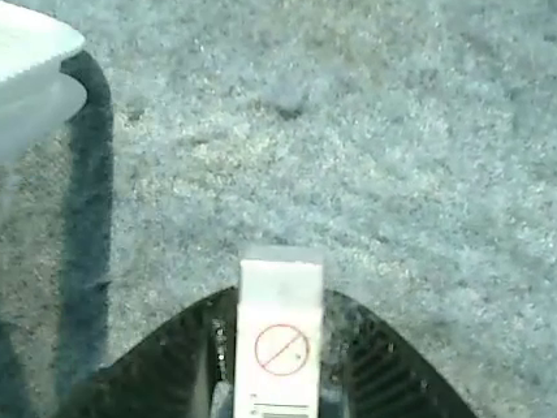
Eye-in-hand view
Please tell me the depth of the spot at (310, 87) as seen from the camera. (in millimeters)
Roughly 165mm from the viewpoint.

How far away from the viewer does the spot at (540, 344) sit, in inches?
It's about 6.0in away.

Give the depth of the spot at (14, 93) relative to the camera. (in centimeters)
The depth is 13.1cm.

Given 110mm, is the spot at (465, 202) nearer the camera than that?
no

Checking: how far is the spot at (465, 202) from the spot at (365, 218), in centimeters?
About 2.7cm.

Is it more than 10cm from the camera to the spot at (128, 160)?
yes

